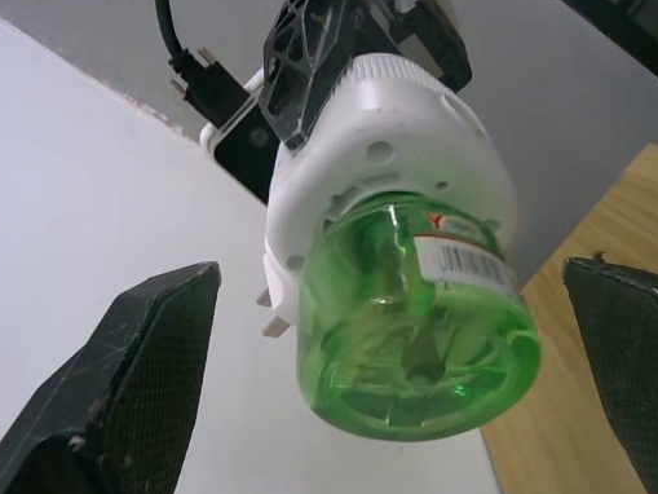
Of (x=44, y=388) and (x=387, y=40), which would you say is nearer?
(x=44, y=388)

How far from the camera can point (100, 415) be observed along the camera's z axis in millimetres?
60

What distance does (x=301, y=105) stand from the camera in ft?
0.398

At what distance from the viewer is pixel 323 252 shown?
0.108m

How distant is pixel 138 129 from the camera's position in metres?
0.591

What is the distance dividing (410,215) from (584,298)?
0.036m

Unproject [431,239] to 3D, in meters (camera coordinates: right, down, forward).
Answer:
(0.019, -0.001, 0.093)

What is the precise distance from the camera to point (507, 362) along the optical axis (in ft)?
0.316

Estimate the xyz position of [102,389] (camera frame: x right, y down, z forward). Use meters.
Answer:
(-0.027, 0.017, 0.062)

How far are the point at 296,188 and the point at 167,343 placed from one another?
0.047 meters

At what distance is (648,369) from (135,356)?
0.073 m

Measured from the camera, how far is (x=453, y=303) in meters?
0.086

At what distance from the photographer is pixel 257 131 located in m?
0.206

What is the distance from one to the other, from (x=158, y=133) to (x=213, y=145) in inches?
17.82

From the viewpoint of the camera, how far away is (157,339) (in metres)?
0.073

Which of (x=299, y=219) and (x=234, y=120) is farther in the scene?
(x=234, y=120)

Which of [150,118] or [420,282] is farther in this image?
[150,118]

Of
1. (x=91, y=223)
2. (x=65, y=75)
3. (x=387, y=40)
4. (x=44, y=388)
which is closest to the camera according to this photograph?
(x=44, y=388)

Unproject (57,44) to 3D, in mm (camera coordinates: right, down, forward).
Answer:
(-312, -233, 590)

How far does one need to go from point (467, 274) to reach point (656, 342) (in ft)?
0.098

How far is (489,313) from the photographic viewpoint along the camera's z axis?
8.8 centimetres

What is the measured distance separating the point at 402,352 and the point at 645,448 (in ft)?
0.134

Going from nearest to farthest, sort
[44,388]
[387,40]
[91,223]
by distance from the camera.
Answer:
1. [44,388]
2. [387,40]
3. [91,223]
